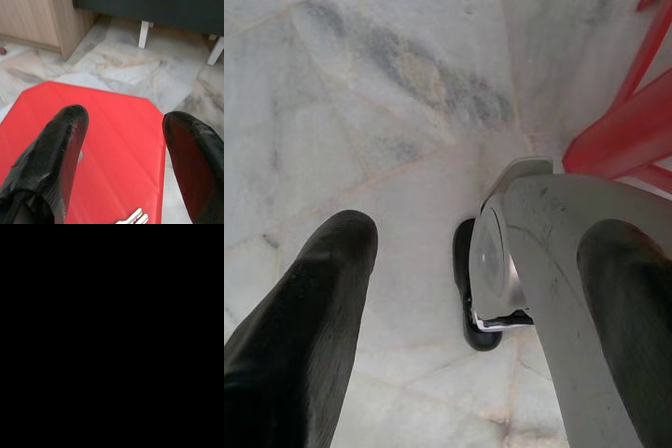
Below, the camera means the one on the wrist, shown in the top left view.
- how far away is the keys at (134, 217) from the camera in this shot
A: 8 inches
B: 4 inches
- A: 8 inches
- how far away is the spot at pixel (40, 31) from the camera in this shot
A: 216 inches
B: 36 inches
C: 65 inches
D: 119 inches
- B: 36 inches
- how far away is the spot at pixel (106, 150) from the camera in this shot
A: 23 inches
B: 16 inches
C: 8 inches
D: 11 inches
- D: 11 inches
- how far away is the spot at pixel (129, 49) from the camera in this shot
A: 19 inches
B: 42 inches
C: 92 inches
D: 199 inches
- B: 42 inches
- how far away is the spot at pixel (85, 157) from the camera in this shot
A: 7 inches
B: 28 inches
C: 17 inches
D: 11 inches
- D: 11 inches
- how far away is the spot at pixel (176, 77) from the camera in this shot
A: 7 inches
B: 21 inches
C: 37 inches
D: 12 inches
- C: 37 inches
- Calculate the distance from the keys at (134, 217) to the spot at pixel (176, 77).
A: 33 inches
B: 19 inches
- A: 33 inches
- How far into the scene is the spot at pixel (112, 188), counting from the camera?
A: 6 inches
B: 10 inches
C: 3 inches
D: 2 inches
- B: 10 inches
